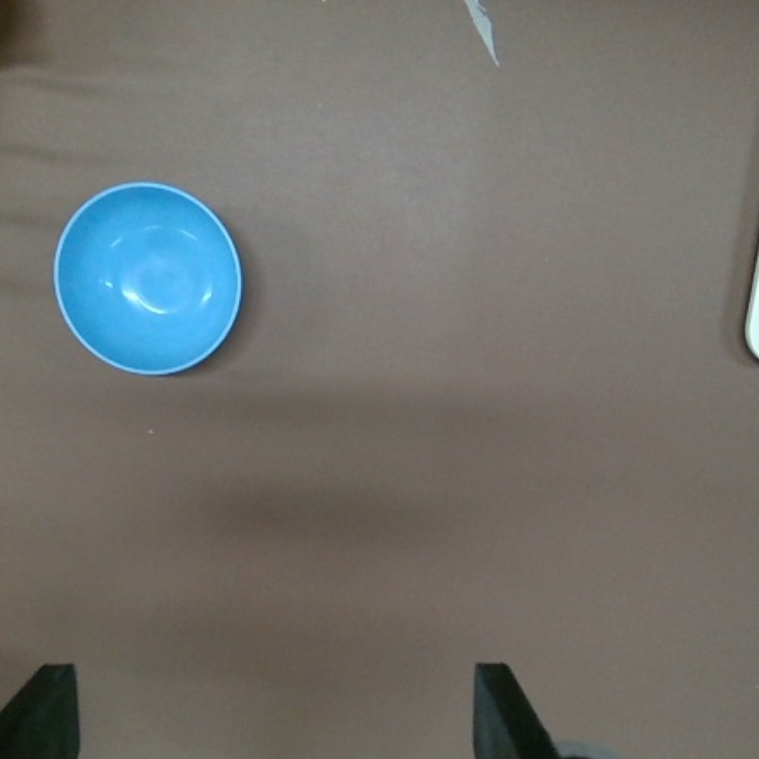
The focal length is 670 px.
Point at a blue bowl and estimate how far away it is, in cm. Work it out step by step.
Location: (148, 272)
Opposite edges: (147, 182), (147, 373)
Apparent span = 373 - 182 = 191 px
Actual span ≈ 13.8 cm
Distance from the camera = focal length * actual span / apparent span = 670 * 13.8 / 191 = 48.4 cm
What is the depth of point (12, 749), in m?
0.12
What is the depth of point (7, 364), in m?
0.55
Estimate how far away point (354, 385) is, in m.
0.55
